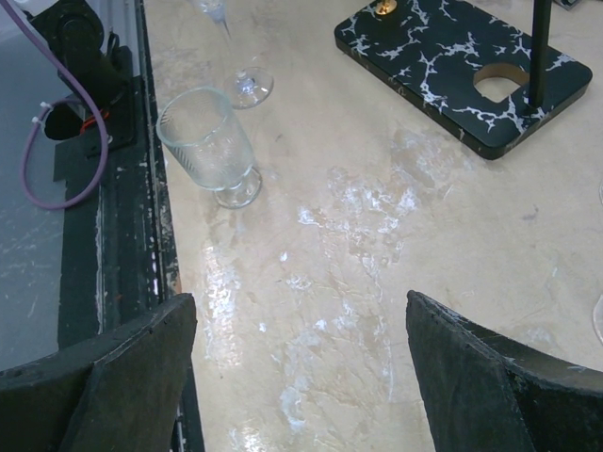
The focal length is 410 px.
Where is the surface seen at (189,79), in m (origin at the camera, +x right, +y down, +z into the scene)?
(-0.151, -0.198, 0.555)

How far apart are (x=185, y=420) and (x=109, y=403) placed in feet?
1.00

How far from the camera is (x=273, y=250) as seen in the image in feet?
1.33

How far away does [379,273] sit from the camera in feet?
1.22

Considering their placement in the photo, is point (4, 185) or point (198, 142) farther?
point (4, 185)

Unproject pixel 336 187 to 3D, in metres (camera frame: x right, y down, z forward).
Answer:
(0.036, -0.039, 0.423)

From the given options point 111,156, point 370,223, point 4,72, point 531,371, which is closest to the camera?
point 531,371

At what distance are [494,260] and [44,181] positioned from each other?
53.5 cm

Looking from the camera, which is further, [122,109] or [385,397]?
[122,109]

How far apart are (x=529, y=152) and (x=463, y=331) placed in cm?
35.9

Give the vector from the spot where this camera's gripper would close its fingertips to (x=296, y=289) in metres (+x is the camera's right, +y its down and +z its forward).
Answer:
(-0.004, 0.031, 0.234)

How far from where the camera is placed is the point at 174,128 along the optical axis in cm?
37.7

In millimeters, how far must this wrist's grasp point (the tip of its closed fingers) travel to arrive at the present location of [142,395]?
64

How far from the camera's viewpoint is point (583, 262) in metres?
0.34

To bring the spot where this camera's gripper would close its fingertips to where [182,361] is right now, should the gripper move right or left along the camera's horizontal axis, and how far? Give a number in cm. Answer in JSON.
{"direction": "left", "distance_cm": 3.7}

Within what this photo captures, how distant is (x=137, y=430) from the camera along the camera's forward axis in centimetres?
9.4

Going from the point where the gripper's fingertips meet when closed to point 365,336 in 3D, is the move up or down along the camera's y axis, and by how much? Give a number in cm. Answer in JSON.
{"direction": "down", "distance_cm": 6.6}

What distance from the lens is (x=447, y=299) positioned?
13.65 inches

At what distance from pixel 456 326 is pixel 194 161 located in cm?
29.8

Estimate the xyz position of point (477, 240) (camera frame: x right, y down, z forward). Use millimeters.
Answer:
(157, 13, 365)

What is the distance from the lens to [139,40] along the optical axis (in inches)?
24.56

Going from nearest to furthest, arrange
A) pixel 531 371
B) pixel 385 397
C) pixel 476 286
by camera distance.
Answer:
pixel 531 371, pixel 385 397, pixel 476 286

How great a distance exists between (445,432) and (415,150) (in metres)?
0.35

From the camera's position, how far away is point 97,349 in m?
0.09

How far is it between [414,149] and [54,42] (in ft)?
1.36

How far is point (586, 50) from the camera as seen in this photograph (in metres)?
0.43

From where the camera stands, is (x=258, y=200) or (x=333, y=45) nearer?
(x=258, y=200)
